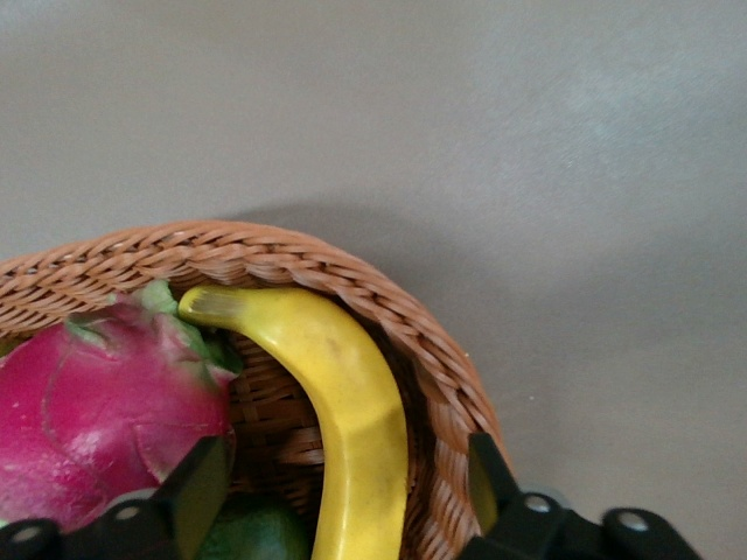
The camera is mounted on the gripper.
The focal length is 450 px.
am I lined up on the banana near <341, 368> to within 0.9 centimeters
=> nope
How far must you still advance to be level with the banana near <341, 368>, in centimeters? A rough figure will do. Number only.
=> 3
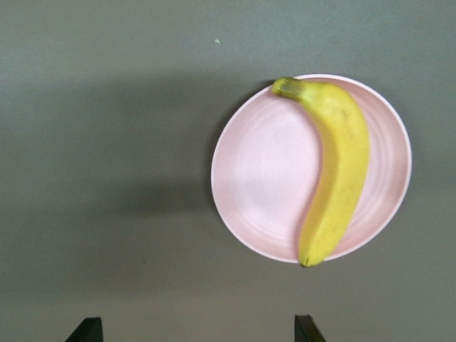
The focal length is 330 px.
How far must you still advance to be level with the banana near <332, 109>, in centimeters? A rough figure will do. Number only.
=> 13
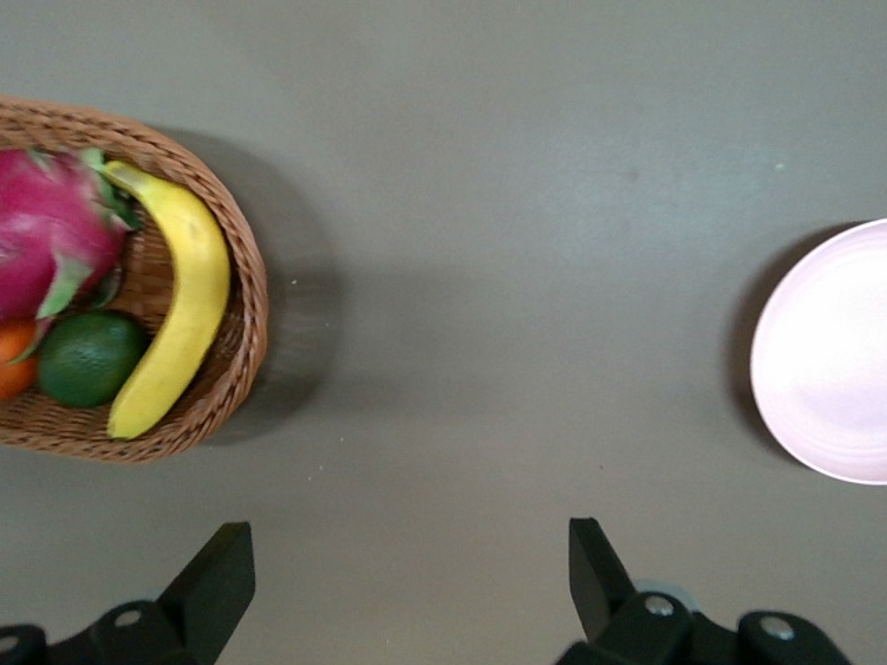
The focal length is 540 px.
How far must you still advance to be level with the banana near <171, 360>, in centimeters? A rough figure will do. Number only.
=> 21
